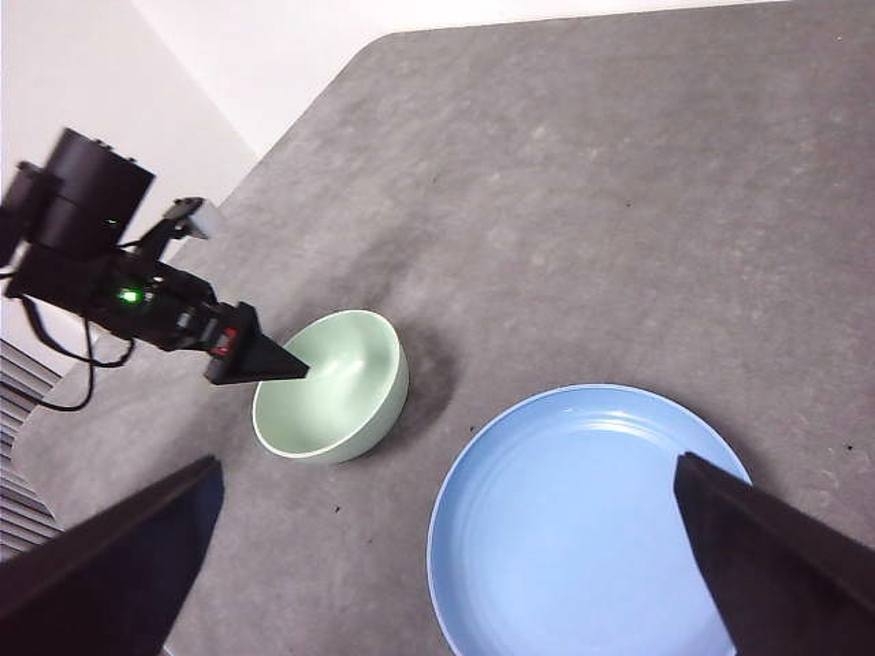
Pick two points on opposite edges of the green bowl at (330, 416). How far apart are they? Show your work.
Actual span ≈ 13.5 cm
Edges: (290, 457), (383, 317)
Apparent span = √((383 − 290)² + (457 − 317)²) = 168 px
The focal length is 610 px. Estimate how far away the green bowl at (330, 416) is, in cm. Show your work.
Depth = focal length × actual span / apparent span = 610 × 13.5 / 168 = 49.0 cm
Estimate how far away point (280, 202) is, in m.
0.791
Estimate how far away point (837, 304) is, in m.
0.406
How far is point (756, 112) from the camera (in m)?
0.537
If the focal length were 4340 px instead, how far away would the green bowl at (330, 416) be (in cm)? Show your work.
Depth = focal length × actual span / apparent span = 4340 × 13.5 / 168 = 348.8 cm
